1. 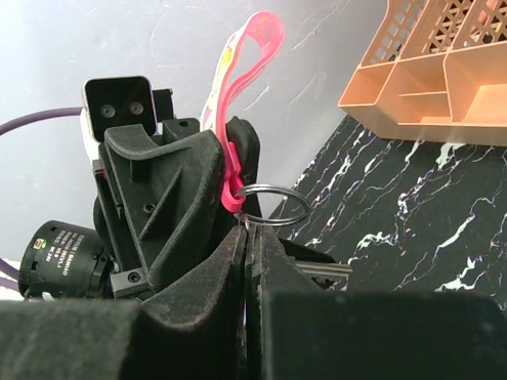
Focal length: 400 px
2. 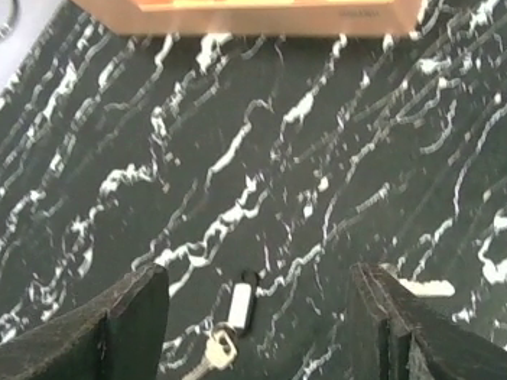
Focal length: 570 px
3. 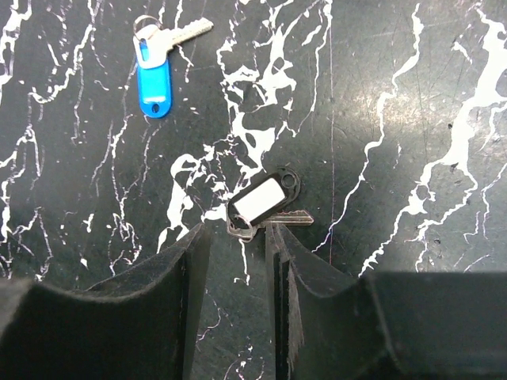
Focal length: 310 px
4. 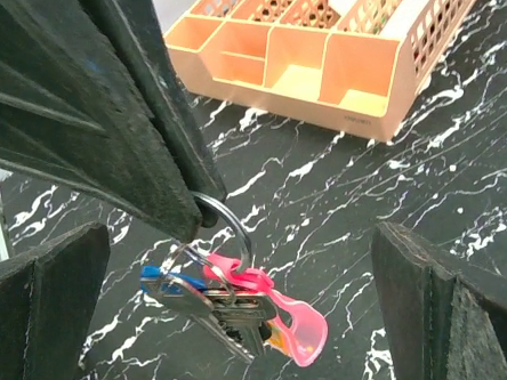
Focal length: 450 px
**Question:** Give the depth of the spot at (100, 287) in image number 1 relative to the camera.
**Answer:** 26.7cm

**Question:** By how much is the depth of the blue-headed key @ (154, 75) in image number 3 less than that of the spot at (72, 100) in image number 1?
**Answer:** 44.6cm

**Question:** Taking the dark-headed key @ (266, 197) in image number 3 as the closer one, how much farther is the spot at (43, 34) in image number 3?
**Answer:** 5.3cm

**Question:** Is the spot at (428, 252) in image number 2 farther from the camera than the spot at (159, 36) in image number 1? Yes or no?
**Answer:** no

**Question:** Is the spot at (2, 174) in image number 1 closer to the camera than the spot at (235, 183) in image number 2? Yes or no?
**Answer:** no

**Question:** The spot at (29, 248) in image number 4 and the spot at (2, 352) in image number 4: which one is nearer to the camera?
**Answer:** the spot at (2, 352) in image number 4

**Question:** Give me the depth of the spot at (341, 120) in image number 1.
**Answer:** 71.5cm

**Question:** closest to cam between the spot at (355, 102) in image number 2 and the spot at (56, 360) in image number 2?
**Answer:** the spot at (56, 360) in image number 2

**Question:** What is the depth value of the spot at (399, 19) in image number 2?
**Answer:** 39.4cm

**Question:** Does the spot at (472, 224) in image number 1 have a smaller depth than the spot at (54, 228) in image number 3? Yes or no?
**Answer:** no

